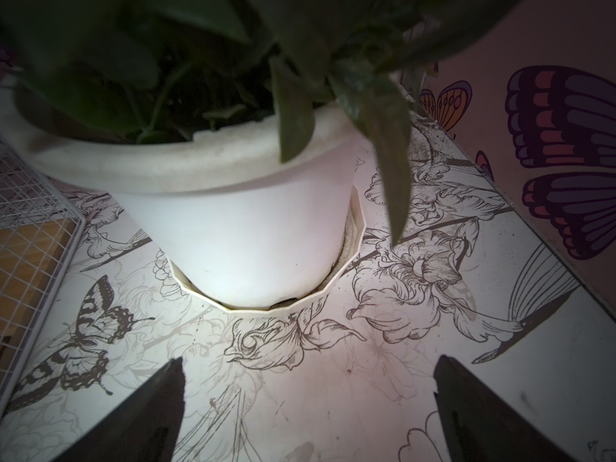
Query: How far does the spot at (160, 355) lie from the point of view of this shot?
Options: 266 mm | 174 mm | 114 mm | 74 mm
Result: 174 mm
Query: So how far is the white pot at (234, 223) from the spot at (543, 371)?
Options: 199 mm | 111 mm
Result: 199 mm
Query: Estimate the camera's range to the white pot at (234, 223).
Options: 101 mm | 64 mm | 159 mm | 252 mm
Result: 101 mm
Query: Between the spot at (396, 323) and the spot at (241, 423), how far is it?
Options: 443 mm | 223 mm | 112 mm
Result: 112 mm
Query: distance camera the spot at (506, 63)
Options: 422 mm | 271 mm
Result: 271 mm
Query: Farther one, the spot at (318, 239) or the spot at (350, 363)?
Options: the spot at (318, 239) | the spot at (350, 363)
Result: the spot at (350, 363)
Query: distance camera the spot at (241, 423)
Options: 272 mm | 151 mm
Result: 151 mm
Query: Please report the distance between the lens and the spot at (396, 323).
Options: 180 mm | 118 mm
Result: 180 mm
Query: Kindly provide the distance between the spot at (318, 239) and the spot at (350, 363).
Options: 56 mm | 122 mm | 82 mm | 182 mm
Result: 82 mm
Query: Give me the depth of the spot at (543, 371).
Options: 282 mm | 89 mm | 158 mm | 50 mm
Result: 158 mm
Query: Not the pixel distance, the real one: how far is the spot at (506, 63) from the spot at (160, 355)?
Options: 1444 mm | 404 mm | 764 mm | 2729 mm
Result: 404 mm
